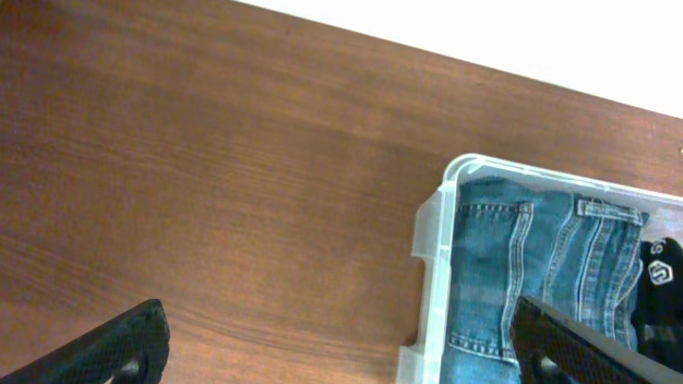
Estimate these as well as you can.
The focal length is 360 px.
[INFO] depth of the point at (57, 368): 6 centimetres
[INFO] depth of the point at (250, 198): 43 centimetres
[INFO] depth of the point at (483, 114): 49 centimetres
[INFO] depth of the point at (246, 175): 43 centimetres
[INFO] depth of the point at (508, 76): 50 centimetres
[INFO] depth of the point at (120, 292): 39 centimetres
